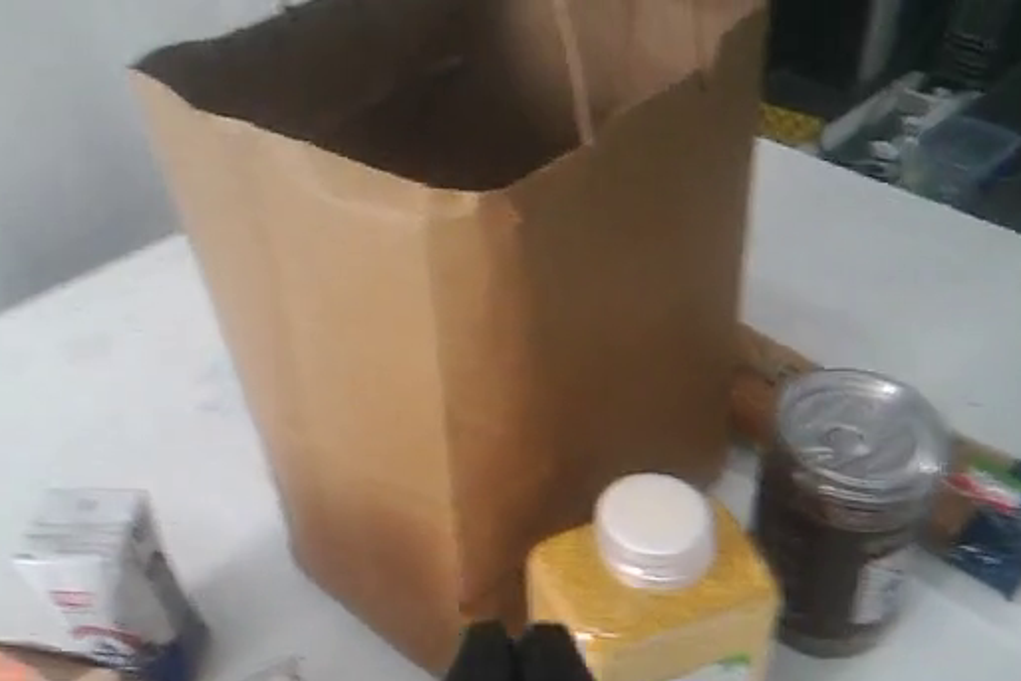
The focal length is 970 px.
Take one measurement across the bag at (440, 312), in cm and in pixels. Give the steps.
True size ~ 23.4 cm
Opposite edges: (242, 380), (746, 209)
Apparent size = sqrt((746 - 242)**2 + (380 - 209)**2) = 532 px
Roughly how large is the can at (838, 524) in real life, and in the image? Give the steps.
True size ~ 13.5 cm
Opposite edges: (807, 651), (877, 374)
Apparent size = sqrt((877 - 807)**2 + (651 - 374)**2) = 286 px
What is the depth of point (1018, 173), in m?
2.253
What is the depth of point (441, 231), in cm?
28.9
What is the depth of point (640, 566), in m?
0.327
